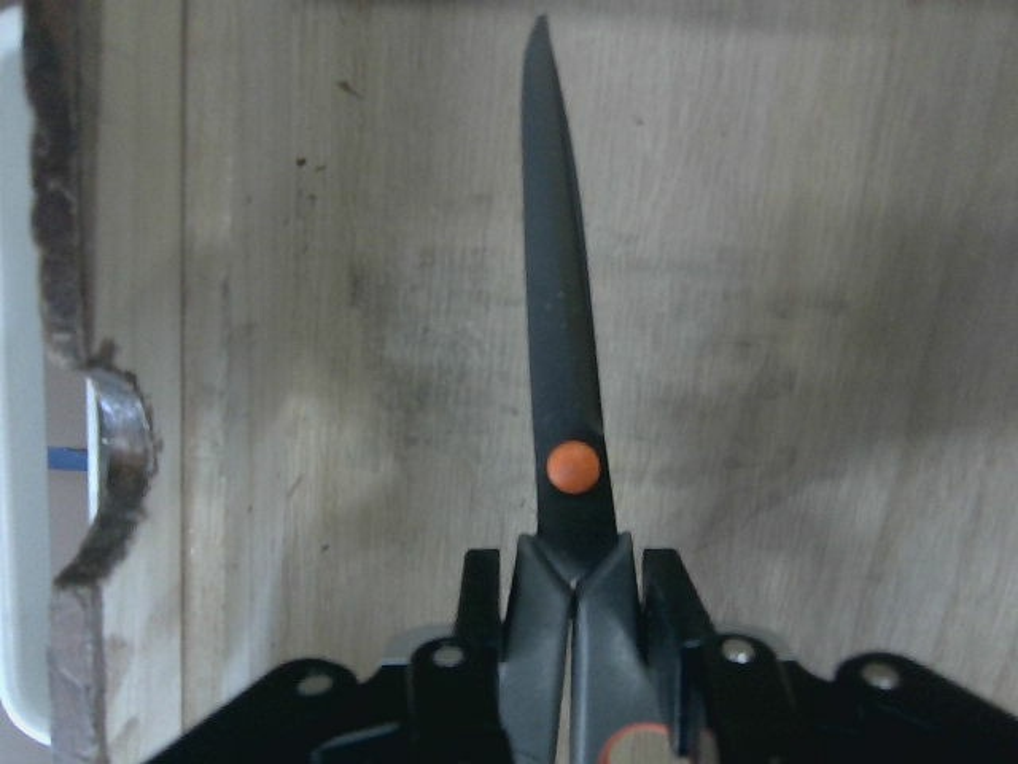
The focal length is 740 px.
Looking at the blade at (578, 534), how wide is it? 1.3 centimeters
So how long's the blade at (578, 534)? 11.1 centimeters
What's the camera's distance to the blade at (578, 534)? 14.3 centimeters
